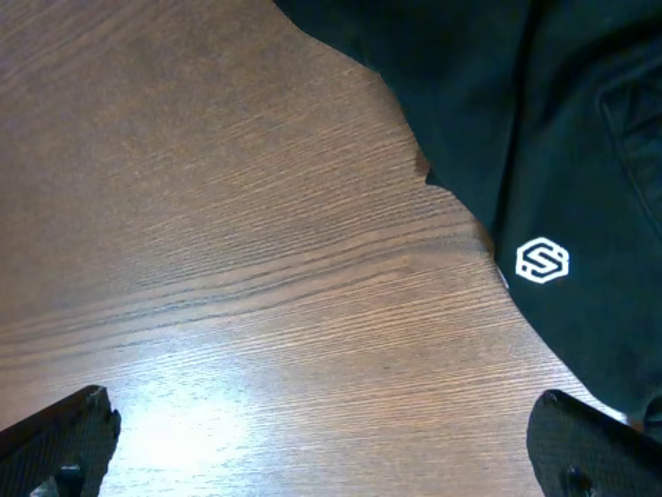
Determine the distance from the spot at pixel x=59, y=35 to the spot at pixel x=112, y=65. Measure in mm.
Looks like 38 millimetres.
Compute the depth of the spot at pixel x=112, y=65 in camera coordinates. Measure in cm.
Its depth is about 24.8 centimetres.
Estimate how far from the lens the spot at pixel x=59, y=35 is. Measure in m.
Depth: 0.251 metres.
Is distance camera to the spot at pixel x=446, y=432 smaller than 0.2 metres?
No
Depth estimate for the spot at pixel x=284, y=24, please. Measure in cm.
Maybe 21.8 centimetres.
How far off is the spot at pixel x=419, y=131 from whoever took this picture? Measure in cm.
It's 18.5 centimetres away.
